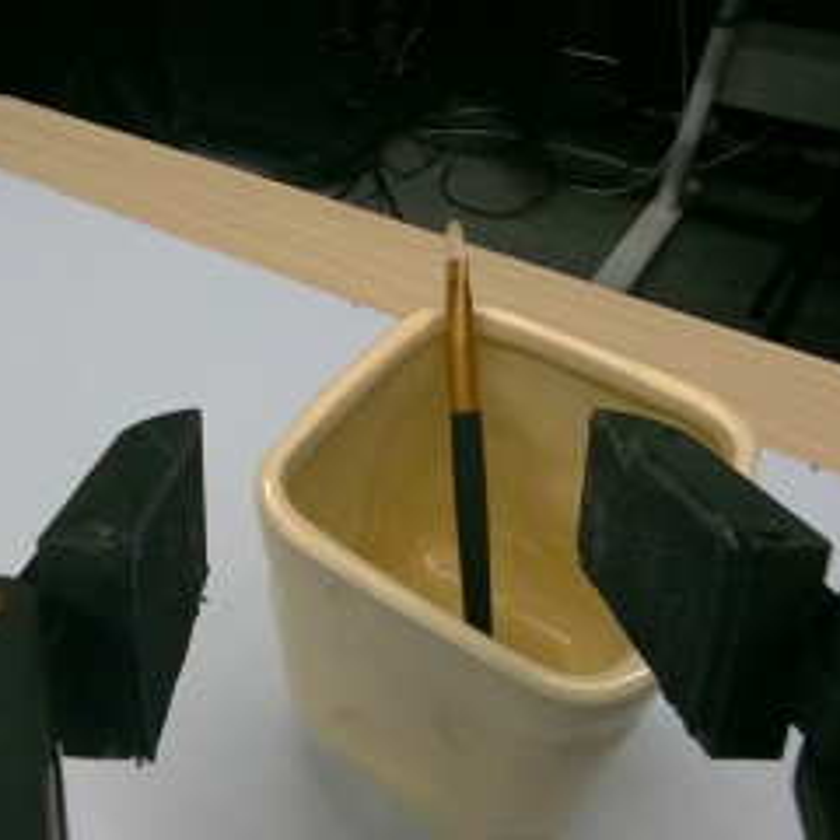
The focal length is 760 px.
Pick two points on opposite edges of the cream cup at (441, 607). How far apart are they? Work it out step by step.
Physical size: about 11.5 cm
Edges: (351, 764), (592, 345)
Size in pixels = sqrt((592 - 351)^2 + (764 - 345)^2) = 483 px
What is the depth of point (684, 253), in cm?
147.3
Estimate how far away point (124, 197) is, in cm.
46.7
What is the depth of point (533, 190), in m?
1.65
